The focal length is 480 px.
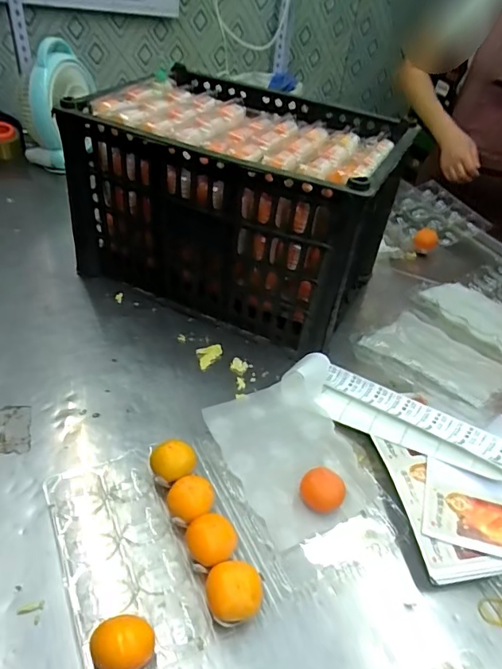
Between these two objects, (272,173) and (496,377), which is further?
(496,377)

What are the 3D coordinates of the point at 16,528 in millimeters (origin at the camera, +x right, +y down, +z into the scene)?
(-248, 206, 494)

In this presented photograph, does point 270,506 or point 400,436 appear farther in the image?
point 400,436

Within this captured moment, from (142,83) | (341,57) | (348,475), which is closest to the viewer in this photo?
(348,475)

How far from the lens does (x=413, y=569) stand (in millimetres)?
506

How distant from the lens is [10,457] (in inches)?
22.01

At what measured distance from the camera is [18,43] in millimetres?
1172

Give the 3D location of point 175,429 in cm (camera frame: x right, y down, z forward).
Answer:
(-9.8, 12.3, 61.2)

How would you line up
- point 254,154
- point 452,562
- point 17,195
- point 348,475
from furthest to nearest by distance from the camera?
point 17,195 > point 254,154 > point 348,475 > point 452,562

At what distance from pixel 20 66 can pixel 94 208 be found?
2.448 ft

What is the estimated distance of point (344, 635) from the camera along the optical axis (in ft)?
1.481

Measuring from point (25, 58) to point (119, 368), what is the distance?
0.991 m

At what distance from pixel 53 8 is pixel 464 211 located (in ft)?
3.588

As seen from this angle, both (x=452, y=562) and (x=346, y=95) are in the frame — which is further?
(x=346, y=95)

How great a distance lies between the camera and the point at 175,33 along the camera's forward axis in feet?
3.948

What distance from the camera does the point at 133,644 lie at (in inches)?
15.17

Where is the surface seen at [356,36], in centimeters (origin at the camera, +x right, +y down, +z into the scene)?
(31.8, -90.3, 149.6)

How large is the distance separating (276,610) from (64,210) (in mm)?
932

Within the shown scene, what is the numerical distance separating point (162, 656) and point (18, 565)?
0.566 feet

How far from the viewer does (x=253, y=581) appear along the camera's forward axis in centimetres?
44.0

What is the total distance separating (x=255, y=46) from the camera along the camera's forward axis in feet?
4.463

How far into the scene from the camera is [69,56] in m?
1.129

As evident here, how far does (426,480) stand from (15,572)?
45.1 cm
